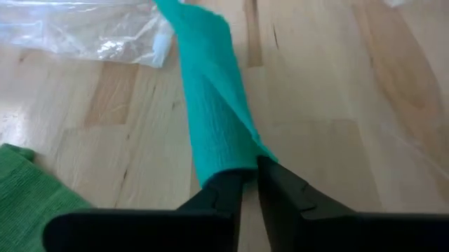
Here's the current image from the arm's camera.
- What 3D move, in the hand's own frame, puts the fingertips on the green cloth seen at (36, 199)? Measure in inches.
- 4.6 inches to the left, 1.0 inches down, 0.4 inches forward
